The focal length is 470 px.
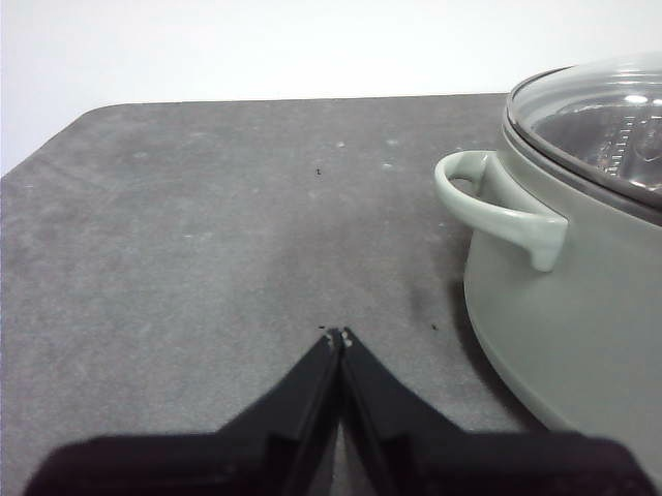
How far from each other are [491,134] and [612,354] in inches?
18.65

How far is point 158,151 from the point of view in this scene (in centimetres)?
57.4

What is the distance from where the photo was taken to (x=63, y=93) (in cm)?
73.2

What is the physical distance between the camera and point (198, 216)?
43.7cm

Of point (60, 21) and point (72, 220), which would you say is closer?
point (72, 220)

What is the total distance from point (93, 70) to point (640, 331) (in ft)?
2.588

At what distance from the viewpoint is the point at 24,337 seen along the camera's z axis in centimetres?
30.7

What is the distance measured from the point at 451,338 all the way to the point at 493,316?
0.067m

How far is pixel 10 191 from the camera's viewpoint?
1.596 ft

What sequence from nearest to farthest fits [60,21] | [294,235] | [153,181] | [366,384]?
[366,384] → [294,235] → [153,181] → [60,21]

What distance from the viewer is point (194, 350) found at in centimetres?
29.5

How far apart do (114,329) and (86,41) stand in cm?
56.8

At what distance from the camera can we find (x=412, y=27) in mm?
713

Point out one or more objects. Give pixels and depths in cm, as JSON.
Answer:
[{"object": "lid", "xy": [609, 125], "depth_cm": 30.0}]

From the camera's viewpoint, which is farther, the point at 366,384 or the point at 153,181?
the point at 153,181

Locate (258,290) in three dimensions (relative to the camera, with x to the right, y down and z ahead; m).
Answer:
(-0.059, 0.031, 0.344)

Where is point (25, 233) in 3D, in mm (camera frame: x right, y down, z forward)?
(-276, -14, 416)

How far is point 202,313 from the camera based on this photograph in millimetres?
323
